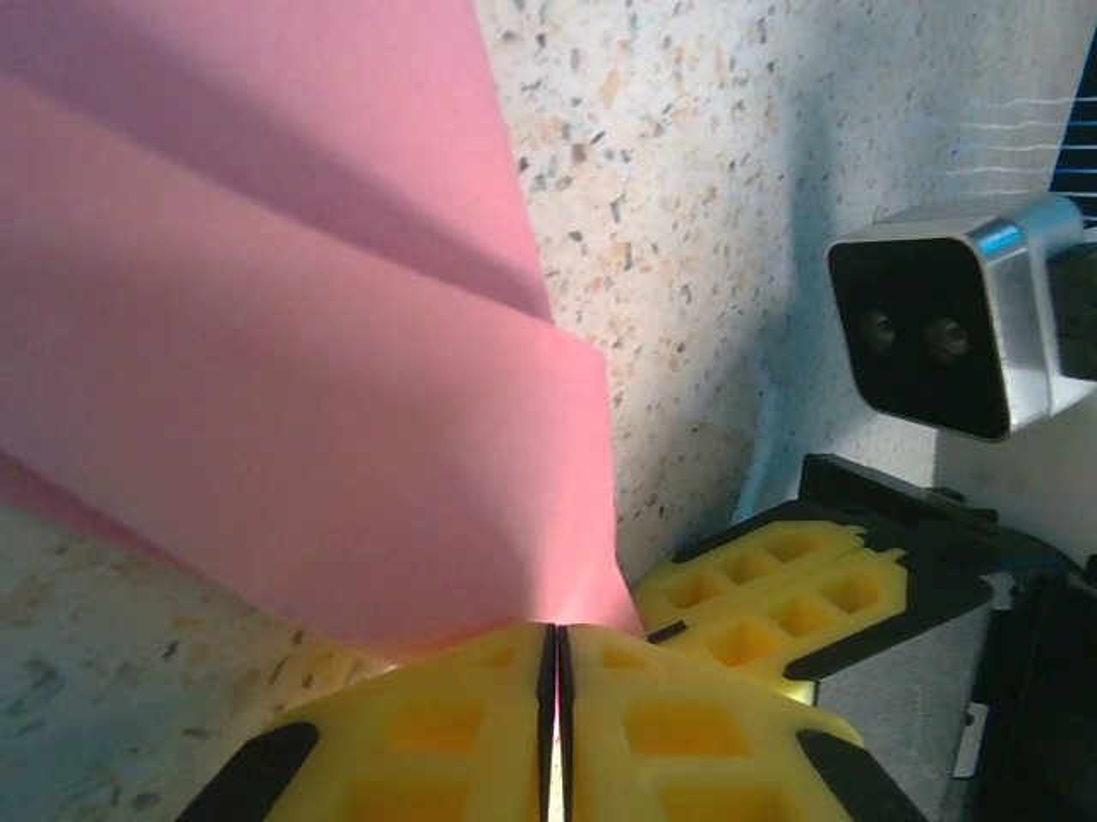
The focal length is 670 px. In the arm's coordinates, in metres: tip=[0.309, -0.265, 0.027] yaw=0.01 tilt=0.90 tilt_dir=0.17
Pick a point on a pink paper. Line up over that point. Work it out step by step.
Pink paper: pixel (360, 437)
Where the gripper would land: (473, 607)
Gap right in the image ≈ -0.020 m
Gap up in the image ≈ 0.036 m
Image right, in the arm's axes = (cos(yaw), sin(yaw)) = (cos(0.01), sin(0.01)) = (1.000, 0.010)
Image up, in the arm's axes = (-sin(yaw), cos(yaw)) = (-0.010, 1.000)
Move = gap right · image right + gap up · image up = -0.020 · (1.000, 0.010) + 0.036 · (-0.010, 1.000) = (-0.020, 0.036) m
Target = tip + move = (0.309, -0.265) + (-0.020, 0.036) = (0.289, -0.229) m
Distance to move = √((-0.020)² + 0.036²) = 0.041 m
Lined up before the move (within 0.02 m)? 0.041 ≥ 0.02, so no
